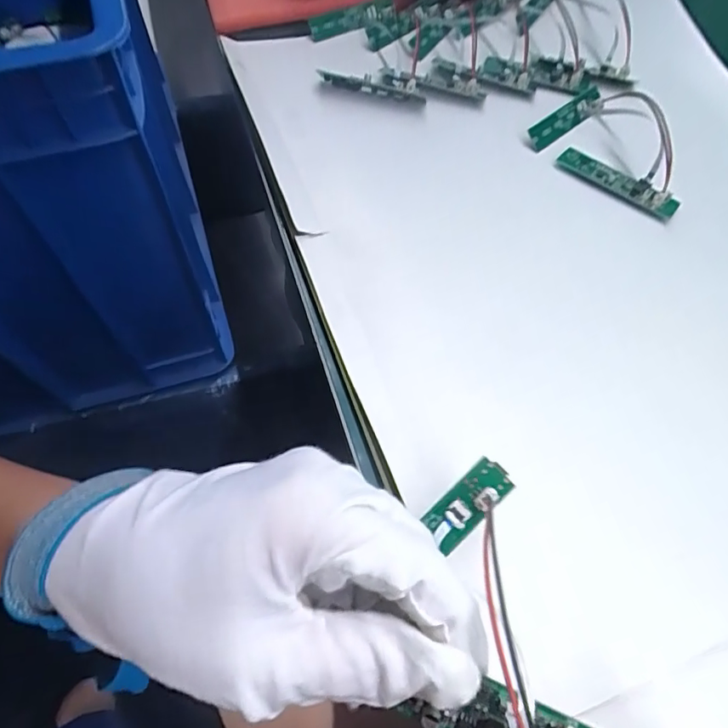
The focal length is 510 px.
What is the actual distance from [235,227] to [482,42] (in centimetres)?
51.4

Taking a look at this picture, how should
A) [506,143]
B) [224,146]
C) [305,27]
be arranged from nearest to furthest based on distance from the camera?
[506,143] → [305,27] → [224,146]

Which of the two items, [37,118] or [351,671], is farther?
[37,118]

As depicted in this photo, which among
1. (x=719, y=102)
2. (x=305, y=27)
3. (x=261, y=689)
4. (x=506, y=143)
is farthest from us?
(x=719, y=102)

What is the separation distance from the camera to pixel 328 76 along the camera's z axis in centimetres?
38.6

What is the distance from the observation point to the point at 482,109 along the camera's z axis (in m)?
0.39

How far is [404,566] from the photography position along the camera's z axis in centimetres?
13.4

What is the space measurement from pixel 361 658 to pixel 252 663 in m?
0.03

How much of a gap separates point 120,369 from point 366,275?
9.05 inches

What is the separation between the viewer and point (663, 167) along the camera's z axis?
0.33 m

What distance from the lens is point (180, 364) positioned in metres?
0.45

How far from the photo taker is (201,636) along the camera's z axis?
13.0 centimetres

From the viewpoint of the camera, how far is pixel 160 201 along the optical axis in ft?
0.98

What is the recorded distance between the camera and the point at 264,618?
0.14m

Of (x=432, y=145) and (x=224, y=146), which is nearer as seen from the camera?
(x=432, y=145)

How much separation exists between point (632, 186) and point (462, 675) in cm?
33.1

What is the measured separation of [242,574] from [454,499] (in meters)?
0.10

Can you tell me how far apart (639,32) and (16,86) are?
1.653 feet

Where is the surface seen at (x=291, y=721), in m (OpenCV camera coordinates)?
(-0.047, 0.230, 0.330)

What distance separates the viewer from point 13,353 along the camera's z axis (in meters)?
0.35

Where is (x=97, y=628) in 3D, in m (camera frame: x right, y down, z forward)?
(-0.075, 0.074, 0.144)

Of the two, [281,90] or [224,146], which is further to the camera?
[224,146]

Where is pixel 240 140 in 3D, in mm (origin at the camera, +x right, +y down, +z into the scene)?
(-174, -314, 722)
